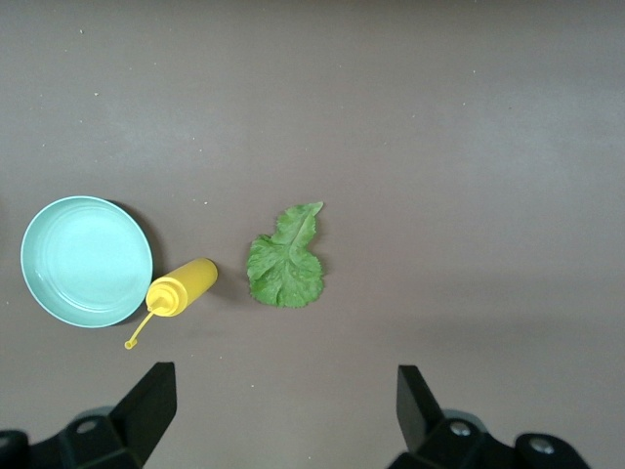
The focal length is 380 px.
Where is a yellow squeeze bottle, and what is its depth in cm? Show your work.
Position in the image: (181, 285)
Endpoints: (153, 282), (176, 314)
Apparent span = sqrt((176 - 153)**2 + (314 - 282)**2) = 39 px
True span ~ 4.6 cm
Distance from the camera = focal length * true span / apparent span = 380 * 4.6 / 39 = 44.8 cm
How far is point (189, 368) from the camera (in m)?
0.596
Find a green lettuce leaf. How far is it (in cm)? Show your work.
Position in the image: (286, 261)
Endpoints: (284, 211), (285, 307)
Apparent span = sqrt((285 - 284)**2 + (307 - 211)**2) = 96 px
True span ~ 14.4 cm
Distance from the camera = focal length * true span / apparent span = 380 * 14.4 / 96 = 57.0 cm
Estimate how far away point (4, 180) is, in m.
0.568
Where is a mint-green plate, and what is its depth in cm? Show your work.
Position in the image: (86, 259)
Endpoints: (20, 261), (152, 261)
Apparent span = 152 - 20 = 132 px
True span ~ 20.0 cm
Distance from the camera = focal length * true span / apparent span = 380 * 20.0 / 132 = 57.6 cm
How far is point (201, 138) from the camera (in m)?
0.550
